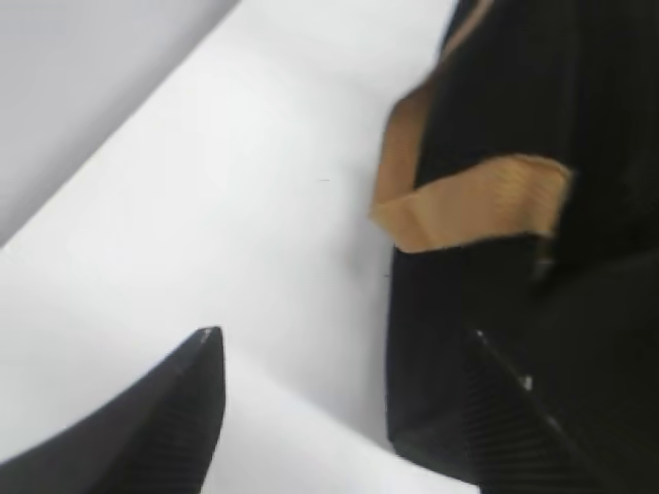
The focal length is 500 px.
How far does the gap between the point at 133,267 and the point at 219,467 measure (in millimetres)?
121

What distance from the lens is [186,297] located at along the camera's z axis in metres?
0.290

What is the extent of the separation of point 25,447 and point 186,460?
0.195m

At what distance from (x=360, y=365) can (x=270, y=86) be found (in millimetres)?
222

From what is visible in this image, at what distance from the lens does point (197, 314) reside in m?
0.285

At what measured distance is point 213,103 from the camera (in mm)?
370

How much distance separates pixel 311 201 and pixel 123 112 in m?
0.154

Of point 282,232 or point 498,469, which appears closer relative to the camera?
point 498,469

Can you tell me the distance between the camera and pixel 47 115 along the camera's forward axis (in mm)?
321

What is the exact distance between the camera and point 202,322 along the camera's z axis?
0.929 feet

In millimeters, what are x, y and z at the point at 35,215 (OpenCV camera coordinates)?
(-173, -10, 297)

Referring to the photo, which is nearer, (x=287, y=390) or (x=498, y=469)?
(x=498, y=469)

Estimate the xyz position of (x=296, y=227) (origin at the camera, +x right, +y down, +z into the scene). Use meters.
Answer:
(-0.024, -0.003, 0.327)

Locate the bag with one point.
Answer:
(577, 93)

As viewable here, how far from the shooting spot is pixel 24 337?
25.9 cm

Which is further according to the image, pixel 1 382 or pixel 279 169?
pixel 279 169

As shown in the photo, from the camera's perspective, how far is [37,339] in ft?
0.851

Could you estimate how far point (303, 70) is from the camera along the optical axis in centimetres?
40.2
